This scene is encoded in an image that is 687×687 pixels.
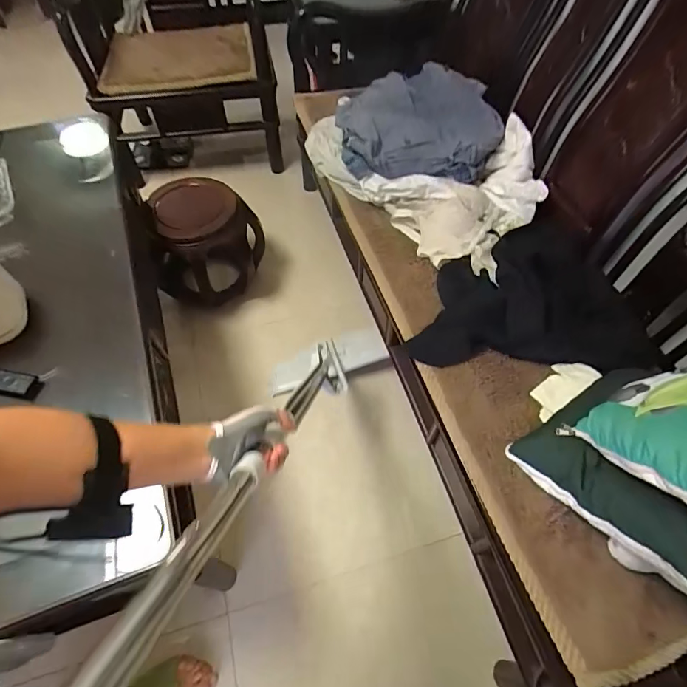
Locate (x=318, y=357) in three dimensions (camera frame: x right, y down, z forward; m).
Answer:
(-0.062, 0.033, 1.021)

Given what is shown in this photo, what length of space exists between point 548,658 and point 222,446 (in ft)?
2.39

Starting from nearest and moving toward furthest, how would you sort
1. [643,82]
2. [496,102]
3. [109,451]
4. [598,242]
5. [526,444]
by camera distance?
1. [109,451]
2. [526,444]
3. [643,82]
4. [598,242]
5. [496,102]

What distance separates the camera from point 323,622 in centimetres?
103.4

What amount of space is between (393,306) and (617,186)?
0.58 meters

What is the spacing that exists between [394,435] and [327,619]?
51.4 cm

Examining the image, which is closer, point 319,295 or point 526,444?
point 526,444

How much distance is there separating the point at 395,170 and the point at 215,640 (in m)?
1.24

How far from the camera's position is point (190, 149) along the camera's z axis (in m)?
2.24

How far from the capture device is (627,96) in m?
0.92

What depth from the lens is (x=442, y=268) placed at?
1037mm

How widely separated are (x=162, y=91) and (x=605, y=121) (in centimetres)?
145.5

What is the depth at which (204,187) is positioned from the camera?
1.37m

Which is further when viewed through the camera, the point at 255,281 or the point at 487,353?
the point at 255,281

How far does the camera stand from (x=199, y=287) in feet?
4.89

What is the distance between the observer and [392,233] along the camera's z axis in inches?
44.74

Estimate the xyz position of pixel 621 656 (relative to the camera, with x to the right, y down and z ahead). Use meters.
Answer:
(0.415, 0.467, 0.627)

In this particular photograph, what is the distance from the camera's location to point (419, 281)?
3.425 feet

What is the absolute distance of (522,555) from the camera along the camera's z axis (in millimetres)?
717

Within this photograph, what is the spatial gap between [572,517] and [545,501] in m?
0.05

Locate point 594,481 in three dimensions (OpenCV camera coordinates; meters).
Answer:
(0.406, 0.223, 0.680)

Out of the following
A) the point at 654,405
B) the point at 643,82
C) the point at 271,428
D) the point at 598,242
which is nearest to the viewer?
the point at 271,428

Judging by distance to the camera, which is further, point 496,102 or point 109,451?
point 496,102
